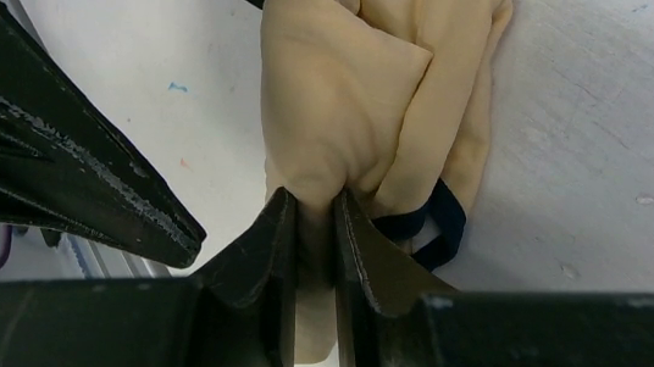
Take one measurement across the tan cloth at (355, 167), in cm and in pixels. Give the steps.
Actual size ≈ 5.8 cm
Opposite edges: (266, 167), (482, 167)
Apparent size = 482 - 266 = 216 px
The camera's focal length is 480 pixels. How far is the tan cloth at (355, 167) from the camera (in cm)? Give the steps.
Distance = focal length · actual size / apparent size = 480 · 5.8 / 216 = 12.9 cm
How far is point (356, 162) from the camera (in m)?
0.131
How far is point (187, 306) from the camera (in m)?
0.034
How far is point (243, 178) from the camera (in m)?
0.199
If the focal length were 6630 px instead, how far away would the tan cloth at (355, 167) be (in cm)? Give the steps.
Distance = focal length · actual size / apparent size = 6630 · 5.8 / 216 = 178.0 cm
